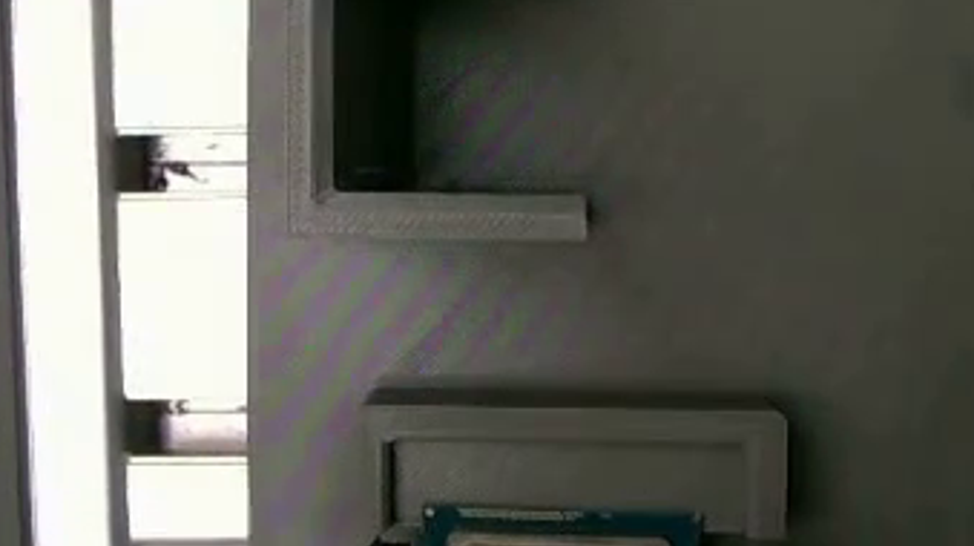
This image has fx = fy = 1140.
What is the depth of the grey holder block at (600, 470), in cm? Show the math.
True size ≈ 5.5 cm
Edge pixels: (376, 466), (784, 474)
Size in pixels = √((784 − 376)² + (474 − 466)²) = 408 px
Distance from the camera = focal length × true size ÷ size in pixels = 1140 × 5.5 ÷ 408 = 15.4 cm
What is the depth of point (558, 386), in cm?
16.3
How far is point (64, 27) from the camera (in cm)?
17.0
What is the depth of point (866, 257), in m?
0.16
